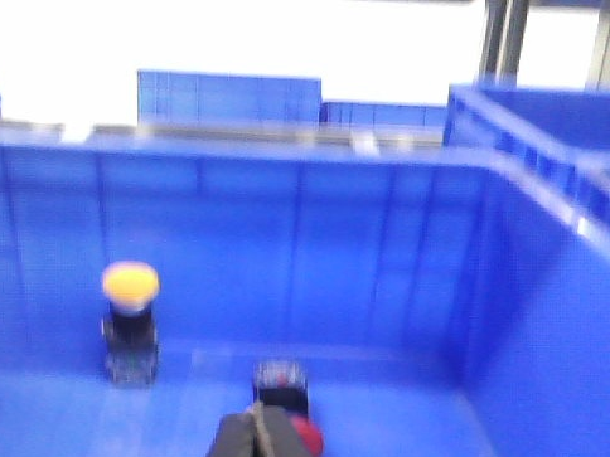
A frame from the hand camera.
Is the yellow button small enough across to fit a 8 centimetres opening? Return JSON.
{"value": true}
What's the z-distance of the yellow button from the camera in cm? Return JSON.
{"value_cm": 41.7}
